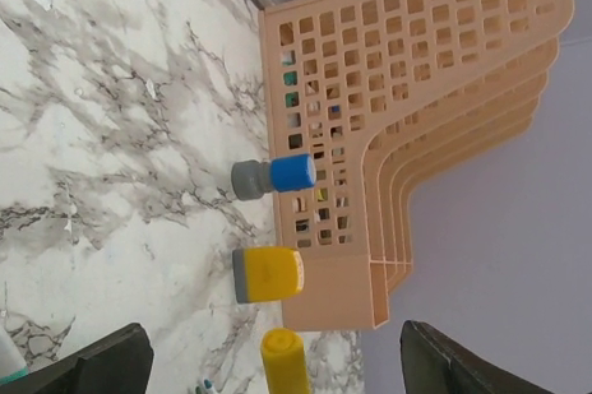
For the blue cylinder at x=295, y=171, the width is 1.4 inches.
From the look of it, the blue cylinder at x=295, y=171 is 15.4 inches from the camera.
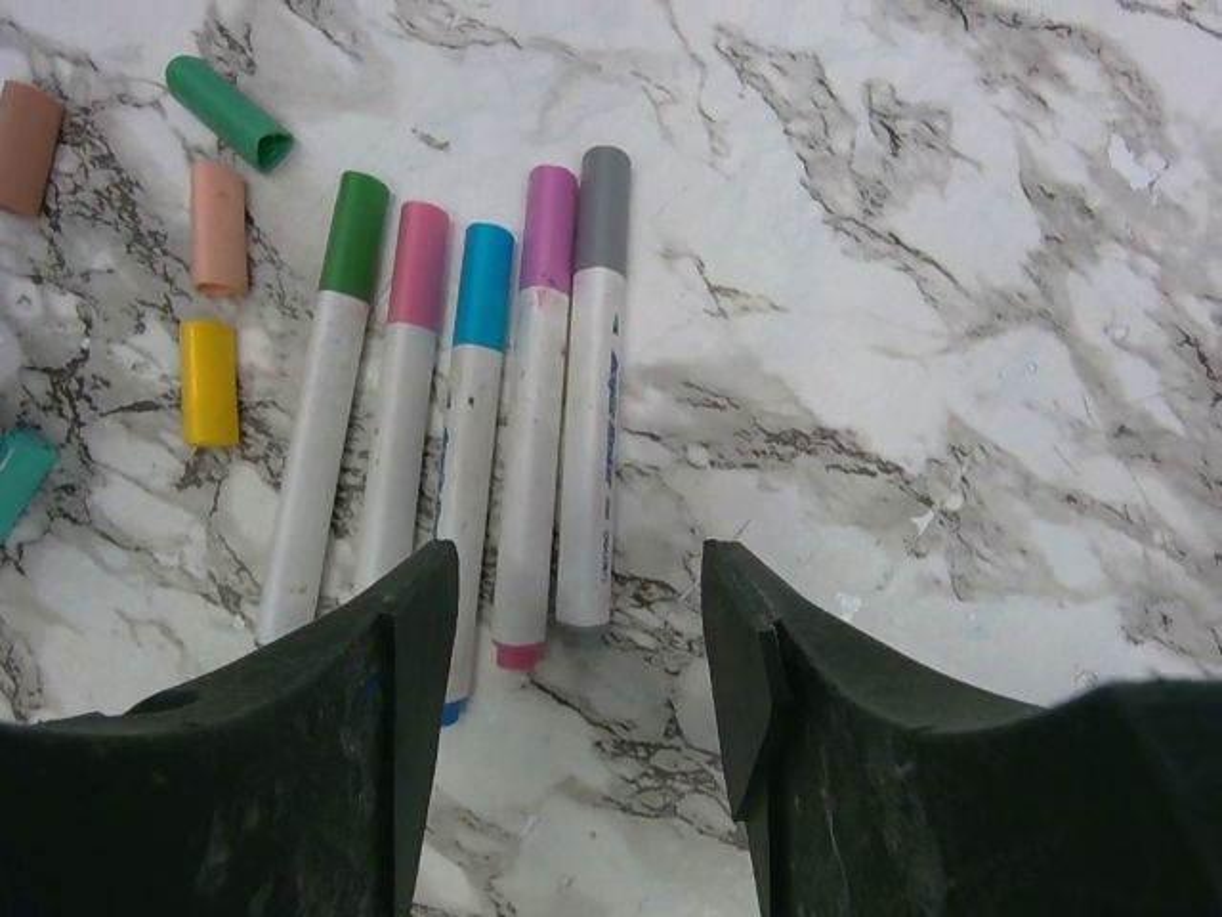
For the green cap at x=354, y=243, the width is 0.4 inches.
From the look of it, the green cap at x=354, y=243 is 7.2 inches from the camera.
